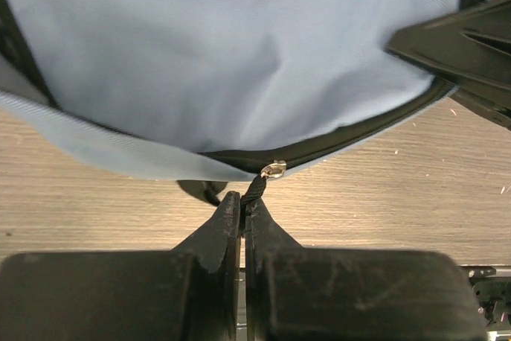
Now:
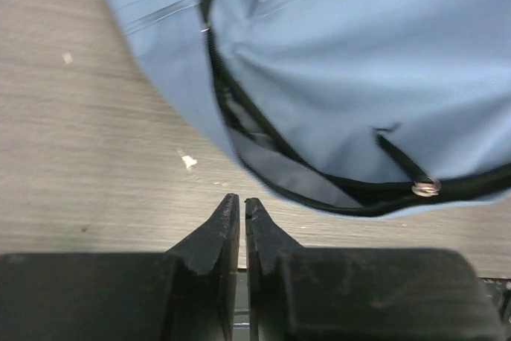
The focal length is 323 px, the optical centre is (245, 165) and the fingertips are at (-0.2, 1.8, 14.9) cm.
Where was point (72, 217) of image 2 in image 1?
out of view
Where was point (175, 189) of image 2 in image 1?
[105, 187]
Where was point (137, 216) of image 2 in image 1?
[65, 217]
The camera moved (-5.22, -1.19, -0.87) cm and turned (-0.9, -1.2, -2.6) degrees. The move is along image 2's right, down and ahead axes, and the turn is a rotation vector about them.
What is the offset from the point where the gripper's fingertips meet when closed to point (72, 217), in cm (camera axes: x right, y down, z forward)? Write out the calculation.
Match in image 1: out of view, so can't triangulate
Depth ≈ 26.9 cm
Right of the camera ≈ -14.6 cm
Down from the camera ≈ 4.4 cm
Offset = (right, down, depth) - fingertips = (-14.6, 4.4, 26.9) - (-0.2, 1.8, 14.9) = (-14.4, 2.6, 12.0) cm
Is that point where the fingertips would close? no
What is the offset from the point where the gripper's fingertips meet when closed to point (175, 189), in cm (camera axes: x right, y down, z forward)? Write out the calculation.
Match in image 1: (105, 187)
Lens distortion: small
Corrected for the turn = (105, 187) rotated by (0.9, 1.2, 2.6) degrees = (112, 176)
Shift in x = 112 - 175 = -63 px
Pixels from centre = 112 - 245 = -133 px
Depth = (focal length × move right - pixels from centre × move ahead) / shift = (323 × (-5.22) - (-133) × (-0.87)) / (-63) = (-1686.06 - 115.71) / (-63) = -1801.77 / (-63) = 28.6 cm
Right of the camera = (x - centre x) × depth / focal length = (175 - 245) × 28.6 / 323 = -6.2 cm
Down from the camera = (y - centre y) × depth / focal length = (189 - 165) × 28.6 / 323 = 2.1 cm
Offset = (right, down, depth) - fingertips = (-6.2, 2.1, 28.6) - (-0.2, 1.8, 14.9) = (-6.0, 0.3, 13.7) cm
Is that point where the fingertips would close? no
